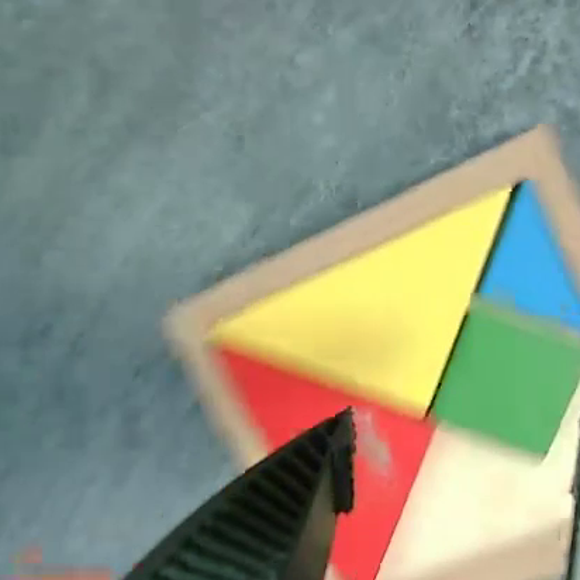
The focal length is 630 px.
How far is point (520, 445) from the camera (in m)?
0.180
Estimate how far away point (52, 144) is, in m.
0.189
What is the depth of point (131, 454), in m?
0.203
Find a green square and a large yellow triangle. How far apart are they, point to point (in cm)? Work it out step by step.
Green square: at (513, 373), depth ≈ 17.7 cm
Large yellow triangle: at (369, 327), depth ≈ 17.8 cm
Gap across the image ≈ 4.2 cm
Depth gap = 17.8 - 17.7 = 0.1 cm
Straight-line distance = sqrt(gap across the image^2 + depth gap^2) = sqrt(4.2^2 + 0.1^2) = 4.2 cm
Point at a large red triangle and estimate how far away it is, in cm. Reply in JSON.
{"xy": [285, 401], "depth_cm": 18.5}
